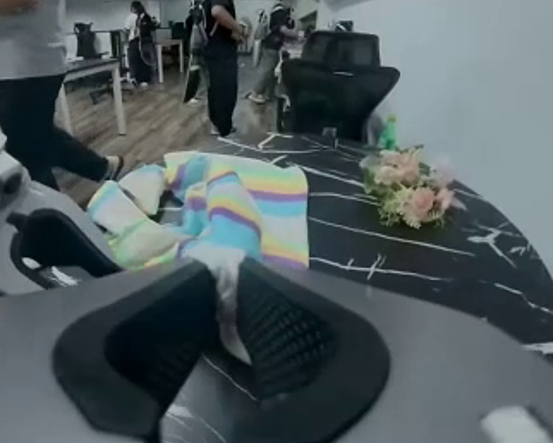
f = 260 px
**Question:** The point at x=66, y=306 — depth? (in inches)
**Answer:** 2.3 in.

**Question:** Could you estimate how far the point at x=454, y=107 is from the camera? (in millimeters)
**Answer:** Somewhere near 953 mm.

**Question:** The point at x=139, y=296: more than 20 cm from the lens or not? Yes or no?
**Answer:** No

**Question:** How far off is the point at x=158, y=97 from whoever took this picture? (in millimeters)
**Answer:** Estimated at 3184 mm.

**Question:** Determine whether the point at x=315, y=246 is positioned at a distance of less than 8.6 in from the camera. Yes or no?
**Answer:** No

